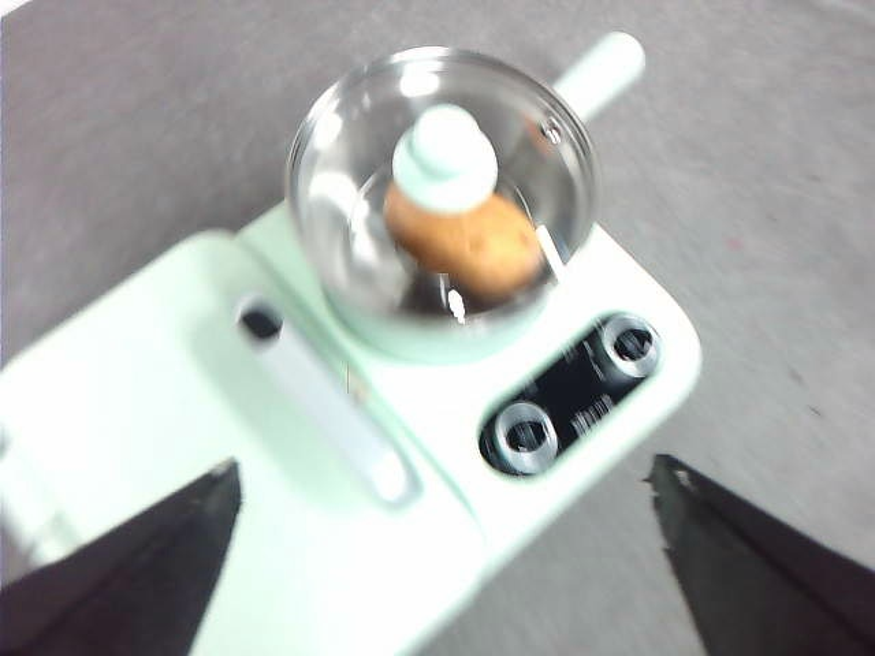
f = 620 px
side-to-side offset of the potato at pixel (465, 246) from fingertips
(Unit: centimetres)
=> The side offset from the fingertips to the potato at pixel (465, 246) works out to 0.8 centimetres to the right.
Given the gripper's current pointing direction, how far ahead of the fingertips is the potato at pixel (465, 246), in centimetres?
=> The along-axis distance from the fingertips to the potato at pixel (465, 246) works out to 20.4 centimetres.
How far are the tips of the gripper jaws from the steamer at pixel (412, 335), in centimetres?
=> Distance from the fingertips to the steamer at pixel (412, 335): 18.8 centimetres.
